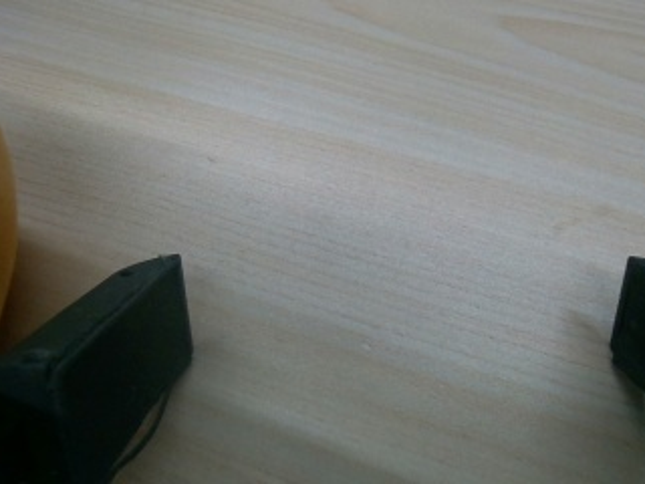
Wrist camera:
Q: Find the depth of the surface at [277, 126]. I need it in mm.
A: The depth is 130 mm.
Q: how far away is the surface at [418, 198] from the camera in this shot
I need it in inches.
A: About 4.5 in from the camera.
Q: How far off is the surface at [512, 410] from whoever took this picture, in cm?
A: I'd estimate 9.1 cm.
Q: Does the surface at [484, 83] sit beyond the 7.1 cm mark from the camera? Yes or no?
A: Yes
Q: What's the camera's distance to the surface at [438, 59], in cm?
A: The surface at [438, 59] sits about 13.8 cm away.
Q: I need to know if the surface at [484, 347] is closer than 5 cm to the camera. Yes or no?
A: No
